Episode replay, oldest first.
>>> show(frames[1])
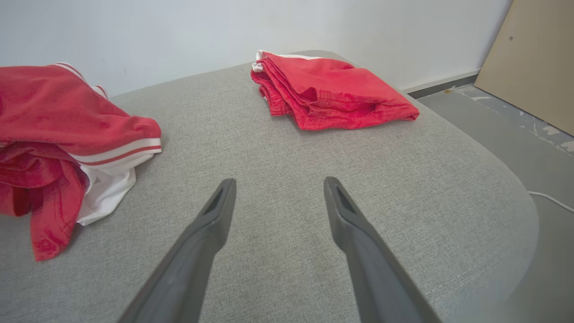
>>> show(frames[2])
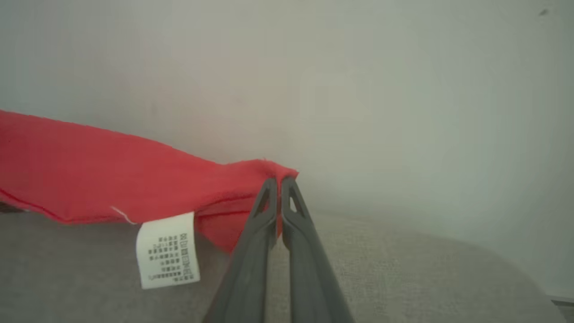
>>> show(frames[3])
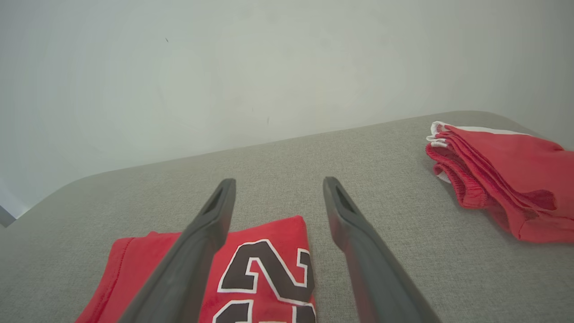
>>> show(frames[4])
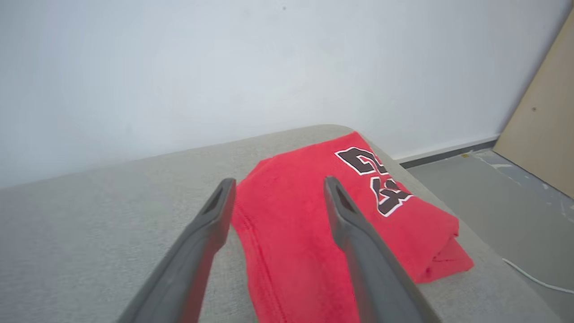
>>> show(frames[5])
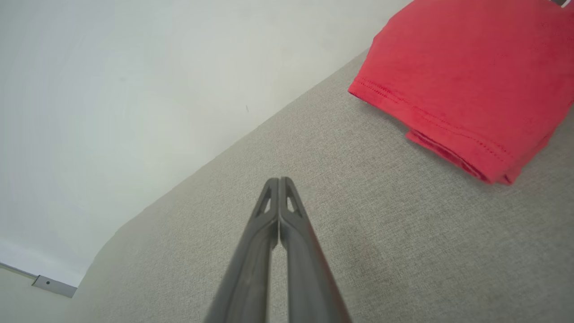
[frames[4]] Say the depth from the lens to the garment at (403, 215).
roughly 8.6 inches
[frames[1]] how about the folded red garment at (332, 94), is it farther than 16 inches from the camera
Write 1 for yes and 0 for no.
0
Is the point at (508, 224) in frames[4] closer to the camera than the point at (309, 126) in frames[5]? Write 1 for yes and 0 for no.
0
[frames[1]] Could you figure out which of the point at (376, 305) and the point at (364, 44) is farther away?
the point at (364, 44)
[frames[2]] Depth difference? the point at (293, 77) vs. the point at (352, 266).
roughly 3.3 inches
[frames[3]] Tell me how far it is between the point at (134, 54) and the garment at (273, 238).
roughly 24.8 inches
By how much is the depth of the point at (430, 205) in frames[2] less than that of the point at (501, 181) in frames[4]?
15.6 inches
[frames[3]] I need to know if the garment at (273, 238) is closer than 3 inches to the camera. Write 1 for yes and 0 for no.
0
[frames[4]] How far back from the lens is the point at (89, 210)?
roughly 11.4 inches
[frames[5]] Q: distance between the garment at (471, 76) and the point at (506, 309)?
roughly 6.1 inches
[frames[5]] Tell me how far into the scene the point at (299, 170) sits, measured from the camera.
roughly 10.3 inches
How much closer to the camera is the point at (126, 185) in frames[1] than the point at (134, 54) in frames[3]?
12.5 inches
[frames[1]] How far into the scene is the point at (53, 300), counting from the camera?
roughly 6.3 inches
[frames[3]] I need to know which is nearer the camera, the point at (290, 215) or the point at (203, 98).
the point at (290, 215)
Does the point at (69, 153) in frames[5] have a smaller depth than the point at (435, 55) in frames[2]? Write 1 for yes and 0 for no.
0
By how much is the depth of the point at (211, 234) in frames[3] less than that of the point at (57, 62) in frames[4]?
12.2 inches
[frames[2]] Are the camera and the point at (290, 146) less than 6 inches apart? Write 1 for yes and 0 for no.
0
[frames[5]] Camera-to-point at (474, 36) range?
roughly 6.3 inches
